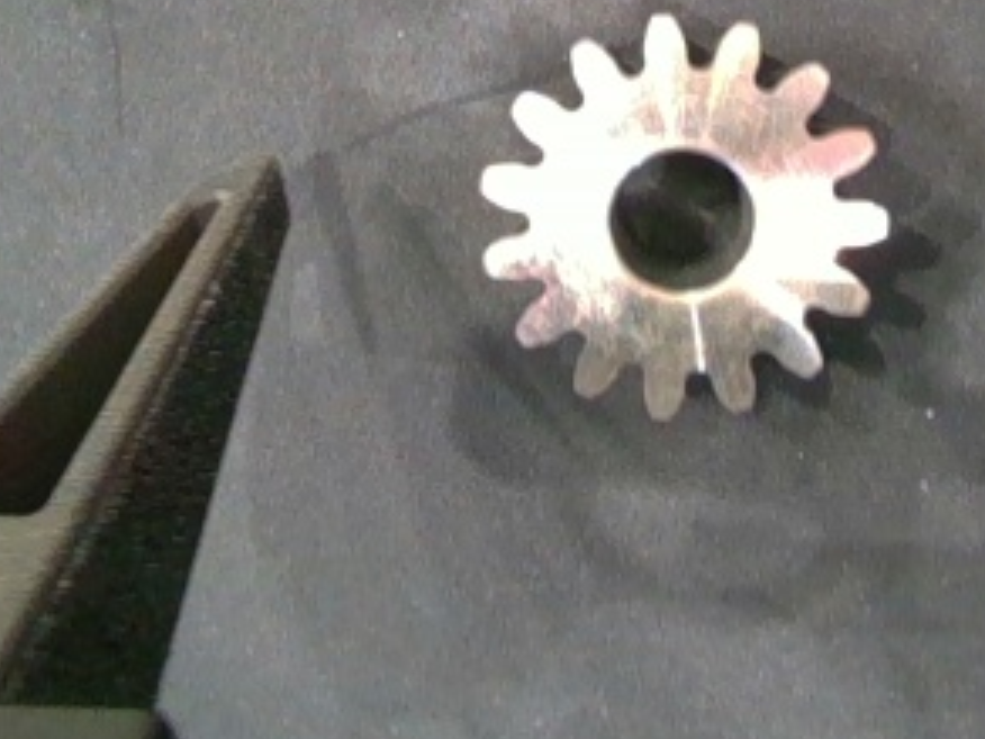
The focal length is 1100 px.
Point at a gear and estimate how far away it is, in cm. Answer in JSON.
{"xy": [683, 241], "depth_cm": 13.4}
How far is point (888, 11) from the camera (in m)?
0.13
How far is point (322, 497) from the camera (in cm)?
14.5
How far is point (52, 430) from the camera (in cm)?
8.7
